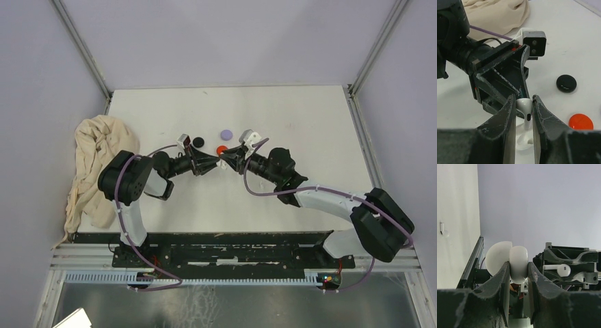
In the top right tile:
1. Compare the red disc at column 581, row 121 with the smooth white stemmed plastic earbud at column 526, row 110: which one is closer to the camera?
smooth white stemmed plastic earbud
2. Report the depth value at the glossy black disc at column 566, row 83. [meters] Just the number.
0.399
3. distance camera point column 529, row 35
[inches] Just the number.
11.2
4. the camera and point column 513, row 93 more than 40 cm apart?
Nope.
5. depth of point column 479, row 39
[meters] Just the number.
0.511
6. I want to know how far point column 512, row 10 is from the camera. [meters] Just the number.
0.511
